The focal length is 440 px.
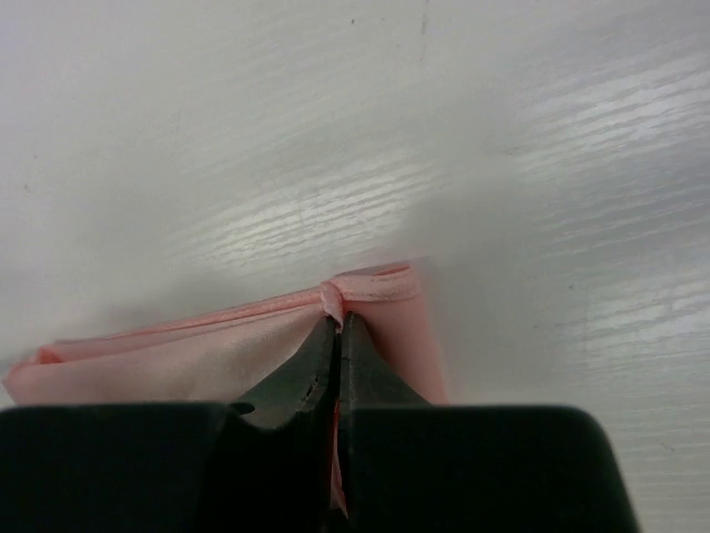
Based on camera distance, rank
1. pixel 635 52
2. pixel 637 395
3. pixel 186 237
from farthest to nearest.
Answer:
pixel 186 237 → pixel 637 395 → pixel 635 52

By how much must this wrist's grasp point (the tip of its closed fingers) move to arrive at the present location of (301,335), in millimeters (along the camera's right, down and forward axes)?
(-15, 5, 9)

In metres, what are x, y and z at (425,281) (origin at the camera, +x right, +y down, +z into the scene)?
(0.022, 0.004, 0.144)

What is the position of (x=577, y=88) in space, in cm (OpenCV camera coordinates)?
(6.1, -5.0, 11.9)

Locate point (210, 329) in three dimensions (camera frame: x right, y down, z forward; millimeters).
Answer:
(-57, 23, 169)

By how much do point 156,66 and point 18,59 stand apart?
0.060 metres

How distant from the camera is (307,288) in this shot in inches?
6.11

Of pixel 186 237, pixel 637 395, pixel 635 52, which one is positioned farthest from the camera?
pixel 186 237

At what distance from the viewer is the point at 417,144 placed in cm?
13.4

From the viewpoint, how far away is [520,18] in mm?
119

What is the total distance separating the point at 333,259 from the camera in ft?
0.492

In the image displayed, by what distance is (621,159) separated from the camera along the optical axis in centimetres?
12.1

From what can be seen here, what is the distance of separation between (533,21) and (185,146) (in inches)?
4.58

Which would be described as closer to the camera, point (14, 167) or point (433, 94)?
point (433, 94)

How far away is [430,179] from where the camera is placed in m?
0.135

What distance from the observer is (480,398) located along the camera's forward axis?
0.488 ft

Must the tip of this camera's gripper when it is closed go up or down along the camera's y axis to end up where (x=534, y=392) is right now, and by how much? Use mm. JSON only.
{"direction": "down", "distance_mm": 21}

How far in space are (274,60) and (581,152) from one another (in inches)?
3.81

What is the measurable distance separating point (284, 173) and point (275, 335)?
0.058 m

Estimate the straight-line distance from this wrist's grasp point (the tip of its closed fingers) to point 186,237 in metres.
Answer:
0.067

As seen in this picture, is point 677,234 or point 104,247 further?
point 104,247

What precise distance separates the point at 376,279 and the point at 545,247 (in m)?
0.053

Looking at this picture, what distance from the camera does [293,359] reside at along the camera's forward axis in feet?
0.342

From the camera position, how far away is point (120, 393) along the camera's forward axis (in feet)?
0.621

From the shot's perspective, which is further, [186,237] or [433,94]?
[186,237]

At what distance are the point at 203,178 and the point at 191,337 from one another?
2.44 inches

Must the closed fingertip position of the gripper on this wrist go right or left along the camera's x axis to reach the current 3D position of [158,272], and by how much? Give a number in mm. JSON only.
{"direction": "left", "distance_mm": 72}
